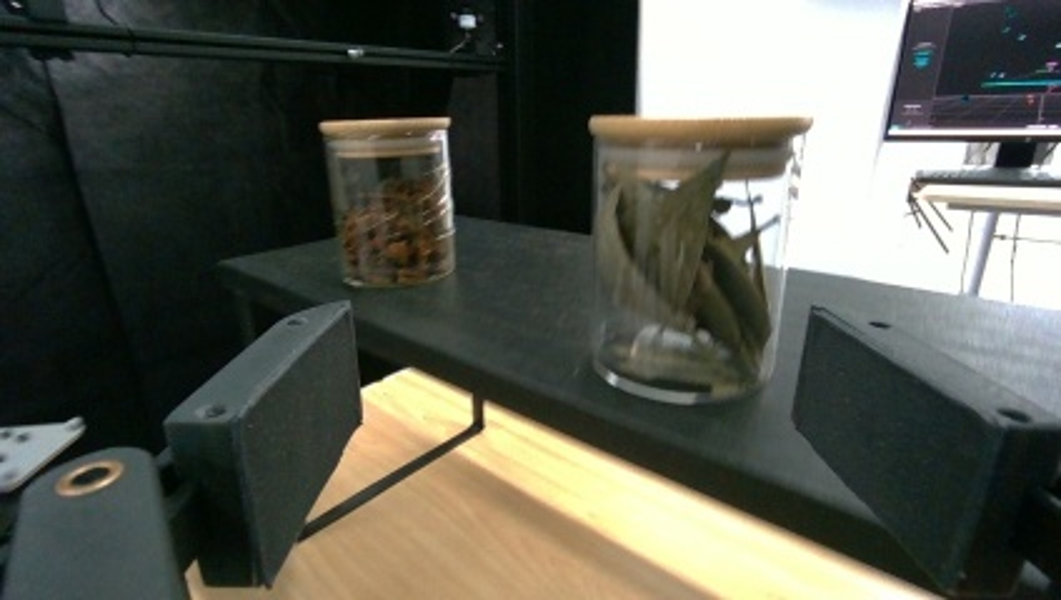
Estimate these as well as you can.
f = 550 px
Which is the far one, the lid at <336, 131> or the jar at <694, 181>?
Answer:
The lid.
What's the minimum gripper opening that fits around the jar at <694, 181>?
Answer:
6 cm.
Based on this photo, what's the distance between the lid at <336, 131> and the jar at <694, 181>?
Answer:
19 cm.
